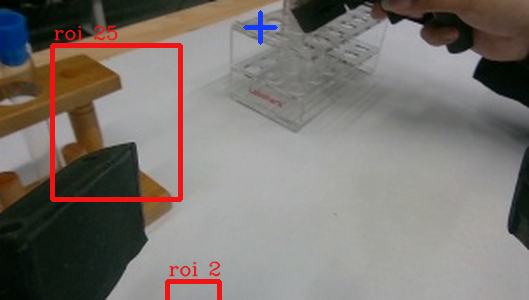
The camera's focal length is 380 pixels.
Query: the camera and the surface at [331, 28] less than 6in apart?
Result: nope
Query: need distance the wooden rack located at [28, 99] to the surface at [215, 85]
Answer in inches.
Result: 7.9in
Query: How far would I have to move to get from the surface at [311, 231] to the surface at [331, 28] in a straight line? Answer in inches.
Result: 7.5in
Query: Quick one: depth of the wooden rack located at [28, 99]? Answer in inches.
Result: 7.5in
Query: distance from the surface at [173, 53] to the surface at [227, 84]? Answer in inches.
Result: 3.4in
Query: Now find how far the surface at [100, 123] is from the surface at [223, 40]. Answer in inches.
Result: 7.8in
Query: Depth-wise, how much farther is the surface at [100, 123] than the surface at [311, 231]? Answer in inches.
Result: 2.8in
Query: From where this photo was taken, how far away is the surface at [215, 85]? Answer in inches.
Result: 14.8in
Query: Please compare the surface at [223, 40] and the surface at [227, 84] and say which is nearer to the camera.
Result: the surface at [227, 84]
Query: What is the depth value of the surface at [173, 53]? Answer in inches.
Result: 16.6in
